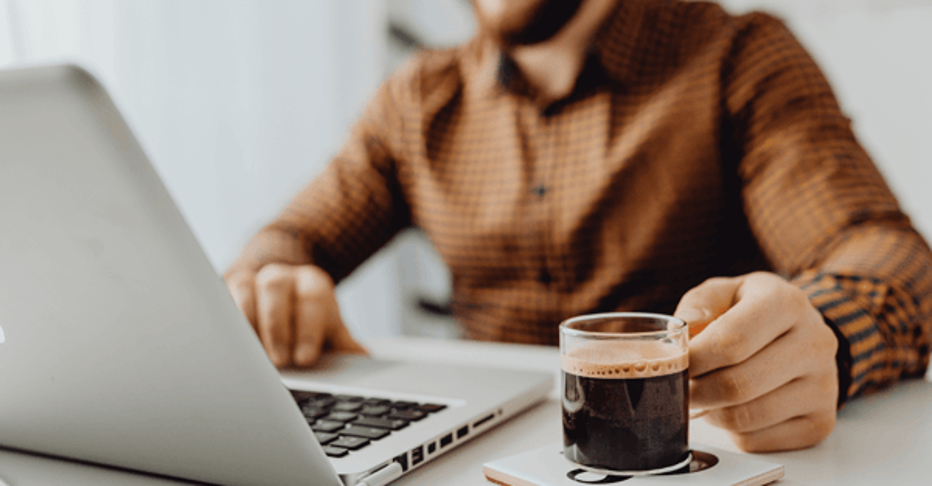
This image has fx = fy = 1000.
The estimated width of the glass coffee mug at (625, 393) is 6.9 centimetres.
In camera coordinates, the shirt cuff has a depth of 65.8 centimetres.
